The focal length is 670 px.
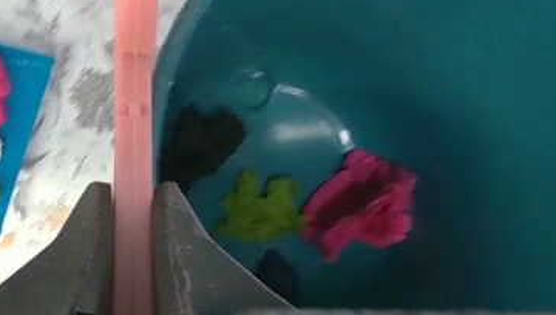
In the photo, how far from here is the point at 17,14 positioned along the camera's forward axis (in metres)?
0.488

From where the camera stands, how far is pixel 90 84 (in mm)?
502

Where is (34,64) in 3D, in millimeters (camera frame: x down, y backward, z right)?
(-65, -444, -170)

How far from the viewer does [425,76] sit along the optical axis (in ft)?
1.491

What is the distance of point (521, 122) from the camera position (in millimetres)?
407

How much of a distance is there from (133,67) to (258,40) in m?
0.343

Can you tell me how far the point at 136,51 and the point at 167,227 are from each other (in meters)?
0.034

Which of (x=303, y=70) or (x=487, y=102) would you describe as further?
(x=303, y=70)

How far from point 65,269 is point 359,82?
433 mm

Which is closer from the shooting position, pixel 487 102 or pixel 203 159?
pixel 487 102

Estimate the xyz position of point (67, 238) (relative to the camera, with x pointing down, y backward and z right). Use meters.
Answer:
(0.013, -0.104, -0.034)

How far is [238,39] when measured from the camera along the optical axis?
1.437 feet

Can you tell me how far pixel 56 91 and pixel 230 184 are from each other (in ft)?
0.500

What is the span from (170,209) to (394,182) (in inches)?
15.71

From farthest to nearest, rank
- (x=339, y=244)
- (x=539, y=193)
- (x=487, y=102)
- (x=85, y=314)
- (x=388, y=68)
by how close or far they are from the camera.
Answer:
(x=339, y=244) > (x=388, y=68) > (x=487, y=102) > (x=539, y=193) > (x=85, y=314)

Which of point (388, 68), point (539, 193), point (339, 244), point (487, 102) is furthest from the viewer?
point (339, 244)

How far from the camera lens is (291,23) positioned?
43.5cm

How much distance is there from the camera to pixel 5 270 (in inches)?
18.73

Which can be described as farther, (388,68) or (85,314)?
(388,68)

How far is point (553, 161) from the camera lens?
1.282ft

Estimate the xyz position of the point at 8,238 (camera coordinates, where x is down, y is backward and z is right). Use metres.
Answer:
(0.062, -0.477, -0.201)

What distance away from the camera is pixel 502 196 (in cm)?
42.4

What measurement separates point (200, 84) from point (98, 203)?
1.236 ft
